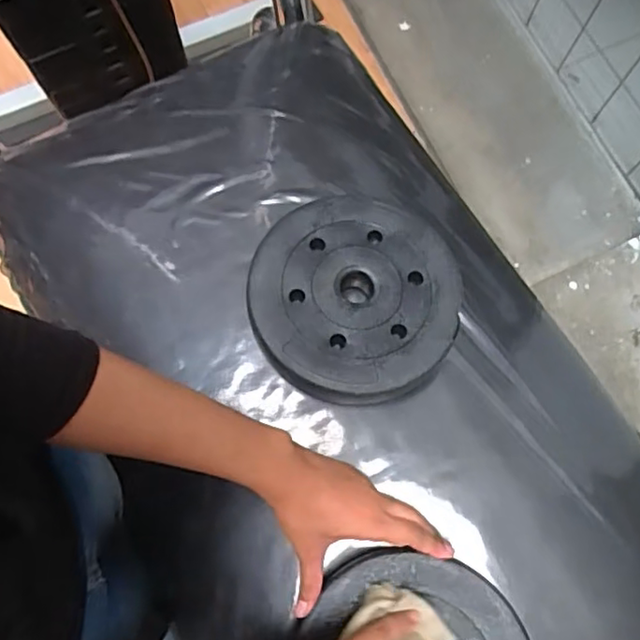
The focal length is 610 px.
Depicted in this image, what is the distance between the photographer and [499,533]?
510mm

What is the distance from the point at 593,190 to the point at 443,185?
75.1cm

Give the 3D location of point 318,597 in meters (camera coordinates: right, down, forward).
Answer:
(0.000, 0.210, 0.475)

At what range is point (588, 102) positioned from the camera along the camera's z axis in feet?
4.284

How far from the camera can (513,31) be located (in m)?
1.351

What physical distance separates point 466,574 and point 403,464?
99 millimetres

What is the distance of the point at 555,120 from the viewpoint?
130.6 cm

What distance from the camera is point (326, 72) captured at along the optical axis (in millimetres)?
688

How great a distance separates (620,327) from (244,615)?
0.934m

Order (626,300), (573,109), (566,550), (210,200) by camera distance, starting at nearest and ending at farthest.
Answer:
(566,550) → (210,200) → (626,300) → (573,109)

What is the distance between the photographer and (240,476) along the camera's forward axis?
425 mm

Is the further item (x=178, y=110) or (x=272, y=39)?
(x=272, y=39)

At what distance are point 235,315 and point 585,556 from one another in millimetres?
369

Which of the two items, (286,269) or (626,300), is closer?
(286,269)

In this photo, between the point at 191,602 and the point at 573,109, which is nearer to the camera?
the point at 191,602

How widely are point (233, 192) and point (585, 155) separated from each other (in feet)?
3.182

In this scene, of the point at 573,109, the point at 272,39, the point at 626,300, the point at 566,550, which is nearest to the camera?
the point at 566,550

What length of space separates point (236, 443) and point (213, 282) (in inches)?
8.56

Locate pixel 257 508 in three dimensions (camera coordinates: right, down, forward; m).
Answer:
(-0.050, 0.153, 0.511)

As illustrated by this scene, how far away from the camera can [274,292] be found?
53.7 centimetres

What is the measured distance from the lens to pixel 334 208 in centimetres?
57.1

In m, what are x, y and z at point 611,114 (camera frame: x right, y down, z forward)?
(0.623, -0.439, 1.263)

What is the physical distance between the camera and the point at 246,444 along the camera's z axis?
1.381 feet
